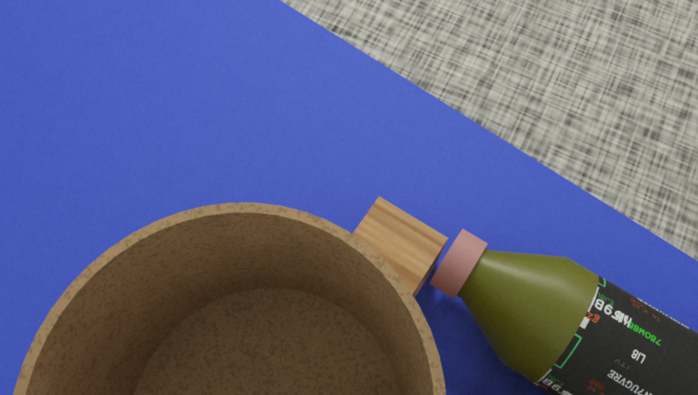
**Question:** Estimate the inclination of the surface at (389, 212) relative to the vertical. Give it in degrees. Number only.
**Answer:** 90

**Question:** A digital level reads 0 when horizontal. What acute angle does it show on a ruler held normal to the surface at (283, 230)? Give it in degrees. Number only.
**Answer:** 0

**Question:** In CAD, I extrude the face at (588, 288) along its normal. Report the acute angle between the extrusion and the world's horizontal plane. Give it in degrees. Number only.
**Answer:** 66

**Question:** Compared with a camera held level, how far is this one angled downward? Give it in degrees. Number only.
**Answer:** 66

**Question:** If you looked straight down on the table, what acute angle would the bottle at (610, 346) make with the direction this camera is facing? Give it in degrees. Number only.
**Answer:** 58

